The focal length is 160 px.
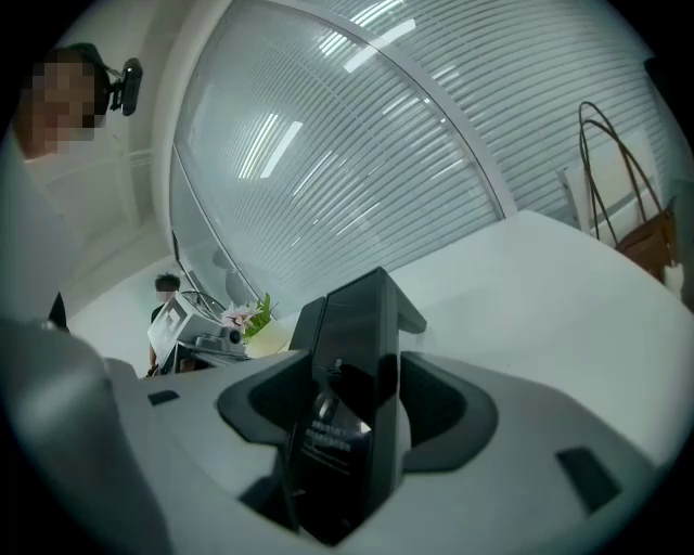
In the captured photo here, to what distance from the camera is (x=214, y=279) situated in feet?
3.362

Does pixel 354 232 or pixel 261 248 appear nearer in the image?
pixel 354 232

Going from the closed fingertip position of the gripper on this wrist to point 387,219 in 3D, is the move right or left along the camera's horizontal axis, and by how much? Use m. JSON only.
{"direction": "right", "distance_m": 0.103}

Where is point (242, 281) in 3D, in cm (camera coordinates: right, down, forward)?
(-58.6, 3.3, 79.9)

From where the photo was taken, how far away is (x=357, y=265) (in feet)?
1.618

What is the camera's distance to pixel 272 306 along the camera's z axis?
2.603 ft

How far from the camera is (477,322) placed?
0.176m

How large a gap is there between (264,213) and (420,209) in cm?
52.5

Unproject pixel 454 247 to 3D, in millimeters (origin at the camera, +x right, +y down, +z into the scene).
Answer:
(245, -64, 342)

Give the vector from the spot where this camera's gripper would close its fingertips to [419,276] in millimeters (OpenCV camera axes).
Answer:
(164, -49, 248)

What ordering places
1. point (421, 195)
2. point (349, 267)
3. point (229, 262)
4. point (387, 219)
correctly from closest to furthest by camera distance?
point (421, 195)
point (387, 219)
point (349, 267)
point (229, 262)

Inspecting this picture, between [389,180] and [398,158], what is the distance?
5.4cm

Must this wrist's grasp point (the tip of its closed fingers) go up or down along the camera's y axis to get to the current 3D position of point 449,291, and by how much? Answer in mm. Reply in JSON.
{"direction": "up", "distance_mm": 26}

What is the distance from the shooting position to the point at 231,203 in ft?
1.944

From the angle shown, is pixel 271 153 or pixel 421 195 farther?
pixel 271 153

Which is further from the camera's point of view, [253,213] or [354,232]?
[253,213]

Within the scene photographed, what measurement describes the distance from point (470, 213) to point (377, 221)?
8.84 inches

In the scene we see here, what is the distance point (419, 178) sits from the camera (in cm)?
32.5

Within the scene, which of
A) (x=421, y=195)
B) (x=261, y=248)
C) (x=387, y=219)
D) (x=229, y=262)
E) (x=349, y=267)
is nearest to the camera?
(x=421, y=195)

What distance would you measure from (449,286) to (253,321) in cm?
45.1

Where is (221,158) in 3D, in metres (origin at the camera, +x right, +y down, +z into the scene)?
(-0.553, -0.503, 0.508)

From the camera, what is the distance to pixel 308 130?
0.357 metres

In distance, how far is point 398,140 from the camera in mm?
301

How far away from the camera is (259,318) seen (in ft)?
1.289

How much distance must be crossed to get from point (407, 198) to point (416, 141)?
0.440ft

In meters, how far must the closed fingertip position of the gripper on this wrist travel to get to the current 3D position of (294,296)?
0.619

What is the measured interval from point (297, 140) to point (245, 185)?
0.958 ft
